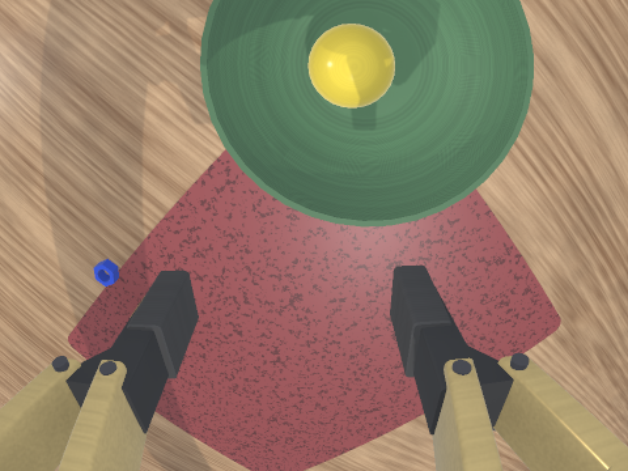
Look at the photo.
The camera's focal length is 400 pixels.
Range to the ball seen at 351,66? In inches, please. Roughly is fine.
6 inches
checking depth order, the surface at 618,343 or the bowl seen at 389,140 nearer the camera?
the bowl seen at 389,140
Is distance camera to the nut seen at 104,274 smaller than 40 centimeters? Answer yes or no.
yes
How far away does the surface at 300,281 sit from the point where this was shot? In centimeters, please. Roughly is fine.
25 centimeters
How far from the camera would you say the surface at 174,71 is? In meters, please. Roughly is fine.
0.20 meters
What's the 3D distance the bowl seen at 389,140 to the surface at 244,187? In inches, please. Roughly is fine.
3 inches
